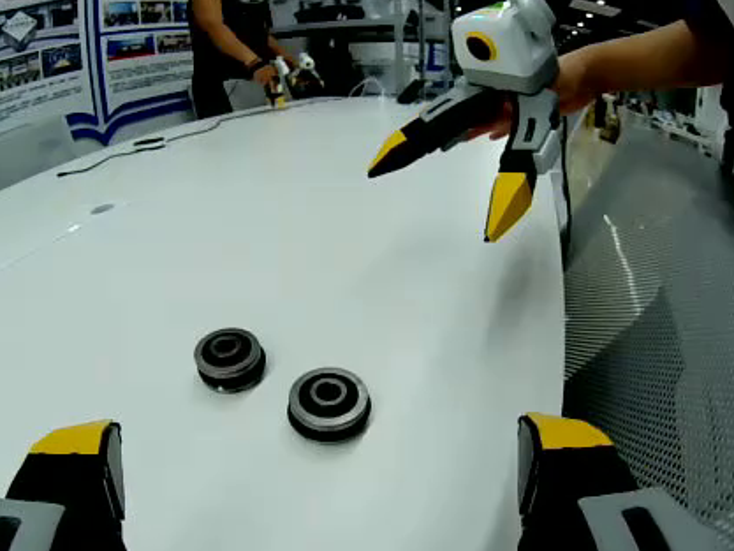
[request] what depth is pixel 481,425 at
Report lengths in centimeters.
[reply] The depth is 19.4 cm.
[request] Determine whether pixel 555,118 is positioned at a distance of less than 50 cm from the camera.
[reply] yep
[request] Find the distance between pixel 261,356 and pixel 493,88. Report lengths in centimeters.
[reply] Estimated: 27.1 cm.
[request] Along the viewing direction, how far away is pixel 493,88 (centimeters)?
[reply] I'd say 27.2 cm.
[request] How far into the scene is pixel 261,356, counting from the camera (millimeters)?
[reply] 218 mm or so.
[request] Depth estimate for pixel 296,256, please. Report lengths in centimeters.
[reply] 34.8 cm, roughly.
